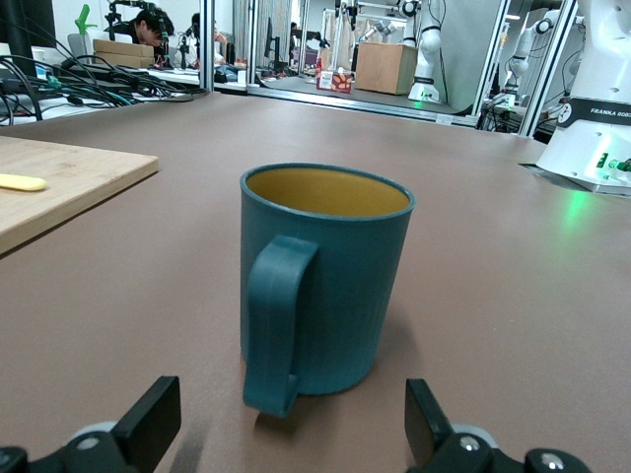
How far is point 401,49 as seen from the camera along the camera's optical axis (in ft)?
8.931

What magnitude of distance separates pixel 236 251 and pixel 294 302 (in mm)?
189

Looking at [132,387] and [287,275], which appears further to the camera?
[132,387]

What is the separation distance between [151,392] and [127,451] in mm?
24

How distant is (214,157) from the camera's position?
1.878 feet

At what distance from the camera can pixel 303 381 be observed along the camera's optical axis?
0.177 meters

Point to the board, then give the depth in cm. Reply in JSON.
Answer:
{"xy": [60, 186], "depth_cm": 34.8}

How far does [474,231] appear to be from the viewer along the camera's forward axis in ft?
1.381

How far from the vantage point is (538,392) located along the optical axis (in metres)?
0.203

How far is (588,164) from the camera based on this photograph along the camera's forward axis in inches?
27.36

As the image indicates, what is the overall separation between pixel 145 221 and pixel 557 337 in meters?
0.335

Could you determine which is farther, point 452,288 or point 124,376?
point 452,288

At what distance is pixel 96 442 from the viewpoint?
10.3 cm

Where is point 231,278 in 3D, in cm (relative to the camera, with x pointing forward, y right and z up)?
(27.1, -6.2, -2.7)

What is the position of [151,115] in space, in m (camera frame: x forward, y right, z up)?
(0.837, -0.368, 0.275)

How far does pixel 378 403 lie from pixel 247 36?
82.03 inches

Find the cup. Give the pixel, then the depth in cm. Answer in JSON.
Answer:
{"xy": [325, 275], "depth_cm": 15.1}

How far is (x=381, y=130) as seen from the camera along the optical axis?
41.58 inches
